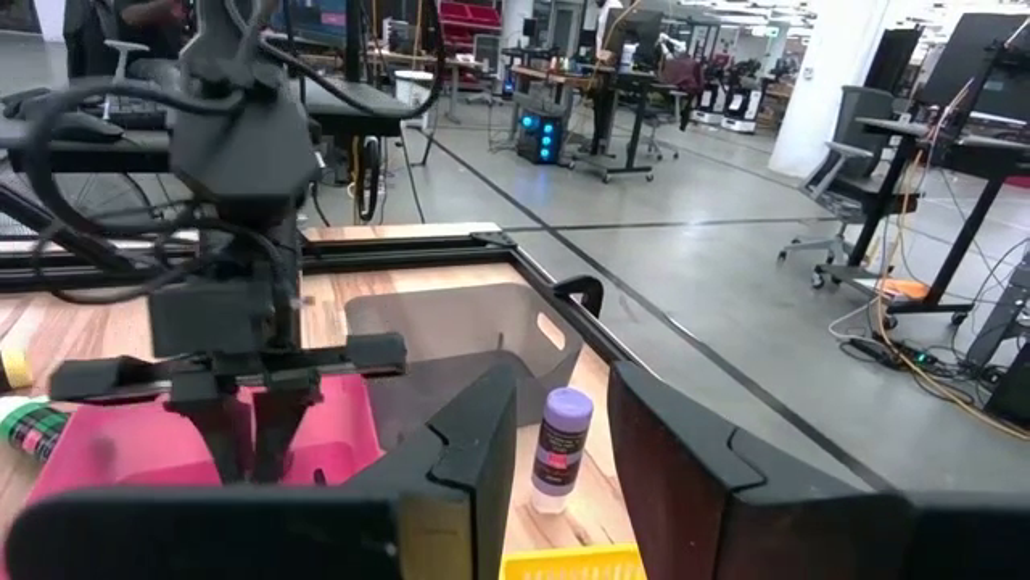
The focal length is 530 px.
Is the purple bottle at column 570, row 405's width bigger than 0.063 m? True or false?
False.
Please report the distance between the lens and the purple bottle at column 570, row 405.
36.1 cm.
